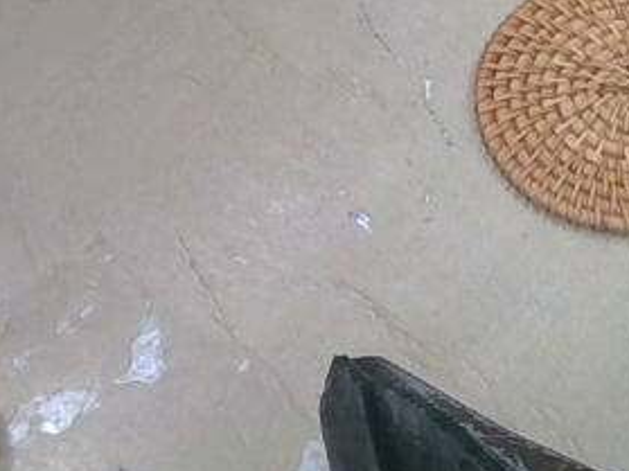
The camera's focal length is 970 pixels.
In this photo, of the spot at (215, 52) and the spot at (303, 442), the more distant one is the spot at (215, 52).
The spot at (627, 321) sits 32.4 centimeters from the camera.
The depth of the spot at (337, 251) is 34.0 centimeters.
From where the picture was taken, the spot at (546, 361) is about 32.2 centimeters away.
The camera sees the spot at (167, 339) at a depth of 33.5 centimeters.
